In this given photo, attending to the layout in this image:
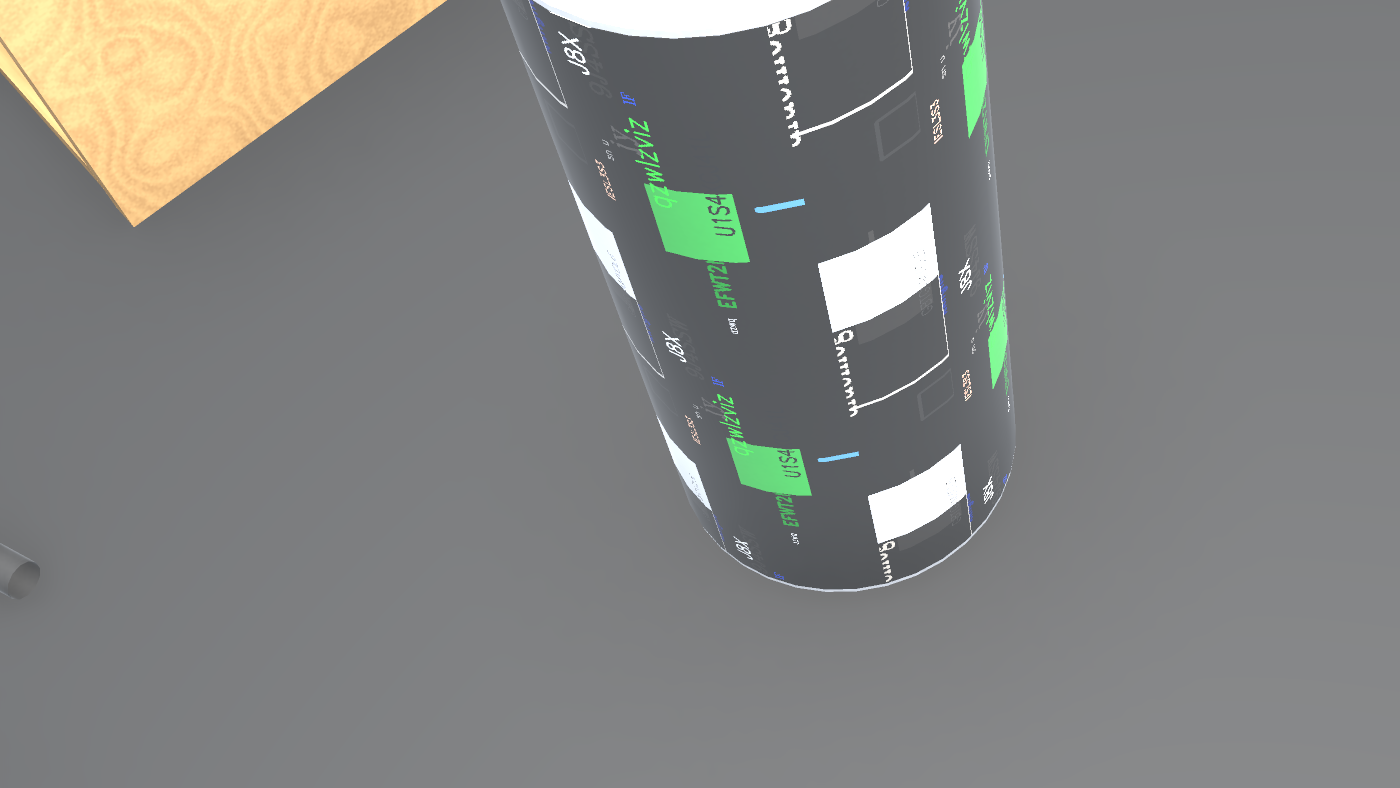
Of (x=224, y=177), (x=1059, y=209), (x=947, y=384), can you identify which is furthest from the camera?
(x=224, y=177)

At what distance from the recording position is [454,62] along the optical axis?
37.5 centimetres

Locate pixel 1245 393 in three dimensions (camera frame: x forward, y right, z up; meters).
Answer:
(0.309, 0.085, 0.000)

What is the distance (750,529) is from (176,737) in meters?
0.098

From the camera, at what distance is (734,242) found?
22.4cm

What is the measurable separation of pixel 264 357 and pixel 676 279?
134 millimetres

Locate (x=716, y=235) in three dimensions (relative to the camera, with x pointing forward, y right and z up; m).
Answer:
(0.223, 0.002, 0.018)

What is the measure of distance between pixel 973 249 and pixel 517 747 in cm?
10.8

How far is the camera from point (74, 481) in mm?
340

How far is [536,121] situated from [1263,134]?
0.422 ft

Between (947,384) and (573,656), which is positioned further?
(573,656)

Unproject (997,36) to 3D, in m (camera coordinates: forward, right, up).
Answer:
(0.356, 0.053, 0.064)

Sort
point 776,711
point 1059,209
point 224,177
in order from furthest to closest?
point 224,177 → point 1059,209 → point 776,711

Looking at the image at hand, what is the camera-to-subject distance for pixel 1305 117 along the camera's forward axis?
33.5 cm

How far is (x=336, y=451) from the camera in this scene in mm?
334

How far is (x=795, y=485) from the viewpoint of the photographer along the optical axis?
0.271m

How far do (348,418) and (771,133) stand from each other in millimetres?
149

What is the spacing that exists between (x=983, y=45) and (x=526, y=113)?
15.2 cm

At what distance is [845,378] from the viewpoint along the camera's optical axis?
9.79 inches

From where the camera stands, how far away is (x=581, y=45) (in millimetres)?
201

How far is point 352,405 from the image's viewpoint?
33.8 centimetres

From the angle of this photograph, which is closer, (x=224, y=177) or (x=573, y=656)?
(x=573, y=656)

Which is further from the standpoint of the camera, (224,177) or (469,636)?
(224,177)
